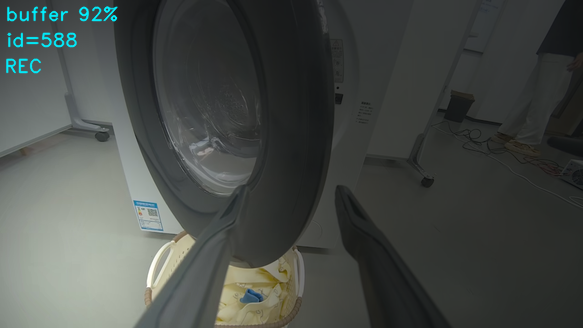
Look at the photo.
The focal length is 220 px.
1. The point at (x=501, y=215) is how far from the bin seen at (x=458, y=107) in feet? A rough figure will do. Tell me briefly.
It comes to 8 feet.
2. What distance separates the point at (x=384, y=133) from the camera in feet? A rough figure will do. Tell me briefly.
The point at (x=384, y=133) sits about 4 feet away.
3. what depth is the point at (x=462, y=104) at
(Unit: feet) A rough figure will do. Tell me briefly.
About 9 feet from the camera.
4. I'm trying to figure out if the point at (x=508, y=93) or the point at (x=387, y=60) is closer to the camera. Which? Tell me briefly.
The nearer one is the point at (x=387, y=60).
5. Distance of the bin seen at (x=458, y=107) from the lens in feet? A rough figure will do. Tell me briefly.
Around 9 feet.
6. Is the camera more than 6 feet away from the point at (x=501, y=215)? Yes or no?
no
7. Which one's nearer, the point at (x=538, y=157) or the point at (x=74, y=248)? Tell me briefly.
The point at (x=74, y=248), by the look of it.
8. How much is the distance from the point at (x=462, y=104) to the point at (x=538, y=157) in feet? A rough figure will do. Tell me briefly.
Roughly 4 feet.
